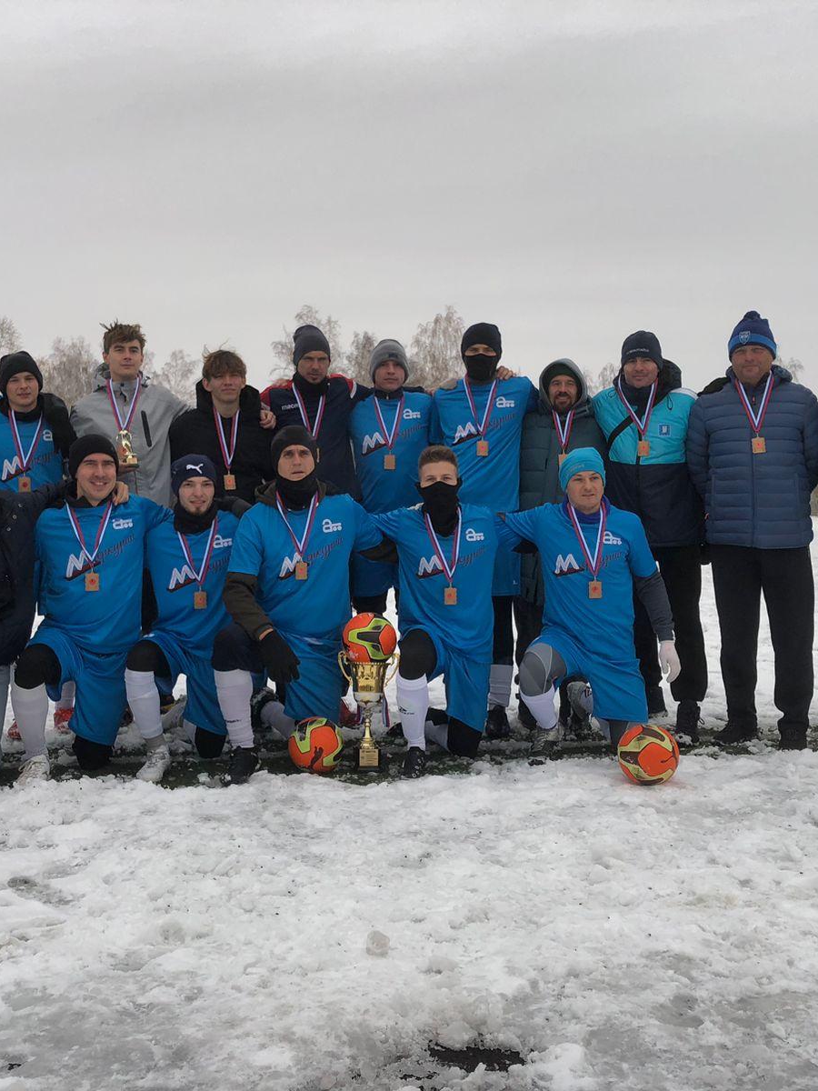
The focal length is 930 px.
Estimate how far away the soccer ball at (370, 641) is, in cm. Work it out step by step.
Edges: (342, 637), (397, 637)
Real size ≈ 27.7 cm
Size in pixels = 397 − 342 = 55 px
Distance = focal length × real size / size in pixels = 930 × 27.7 / 55 = 468.4 cm
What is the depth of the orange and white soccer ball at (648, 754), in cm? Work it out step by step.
Edges: (617, 754), (679, 754)
Real size ≈ 28.1 cm
Size in pixels = 679 − 617 = 62 px
Distance = focal length × real size / size in pixels = 930 × 28.1 / 62 = 421.5 cm
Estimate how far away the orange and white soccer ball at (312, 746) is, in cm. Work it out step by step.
Edges: (315, 717), (315, 774)
Real size ≈ 27.4 cm
Size in pixels = 774 − 717 = 57 px
Distance = focal length × real size / size in pixels = 930 × 27.4 / 57 = 447.1 cm
